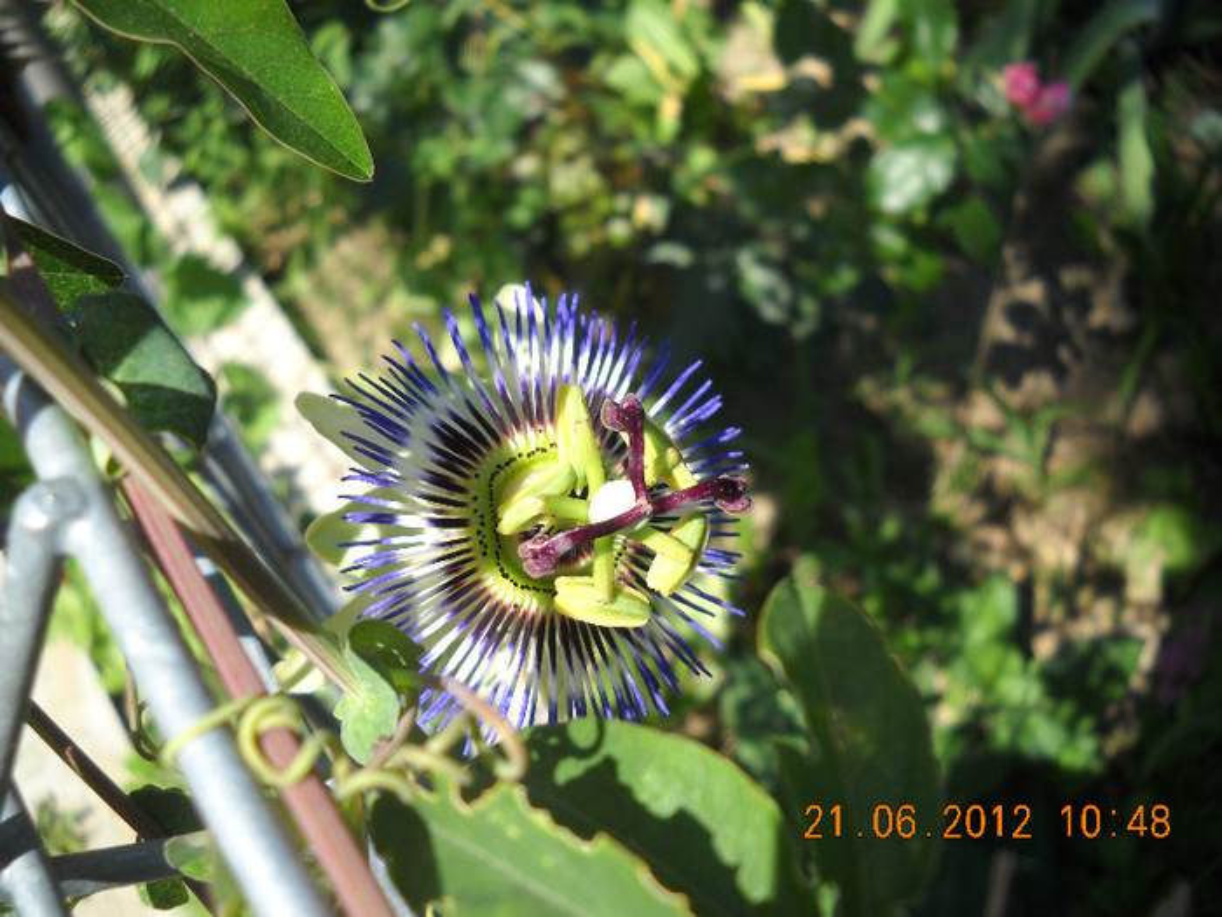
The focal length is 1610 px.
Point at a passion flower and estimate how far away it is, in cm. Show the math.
Location: (542, 509)
Edges: (423, 330), (664, 711)
Size in the image = √((664 − 423)² + (711 − 330)²) = 451 px
Real size ≈ 7.3 cm
Depth = focal length × real size / size in the image = 1610 × 7.3 / 451 = 26.1 cm
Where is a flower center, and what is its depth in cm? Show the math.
Location: (611, 510)
Edges: (498, 509), (746, 510)
Size in the image = √((746 − 498)² + (510 − 509)²) = 248 px
Real size ≈ 3.9 cm
Depth = focal length × real size / size in the image = 1610 × 3.9 / 248 = 25.3 cm
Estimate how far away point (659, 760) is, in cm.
20.1
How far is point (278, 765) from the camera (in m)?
0.166
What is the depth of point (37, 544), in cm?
16.1
